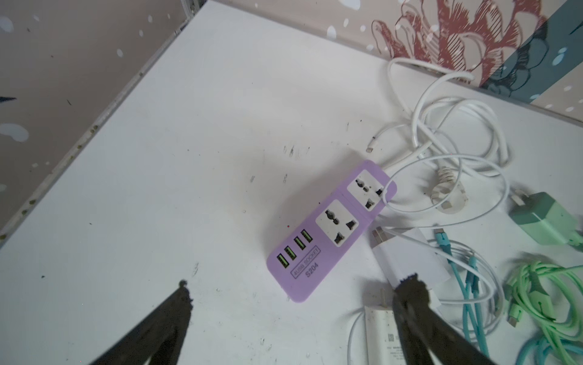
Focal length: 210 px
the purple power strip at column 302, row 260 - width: 1.9 in
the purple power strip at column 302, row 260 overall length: 6.2 in
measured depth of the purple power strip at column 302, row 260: 7.6 in
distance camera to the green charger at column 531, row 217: 9.4 in
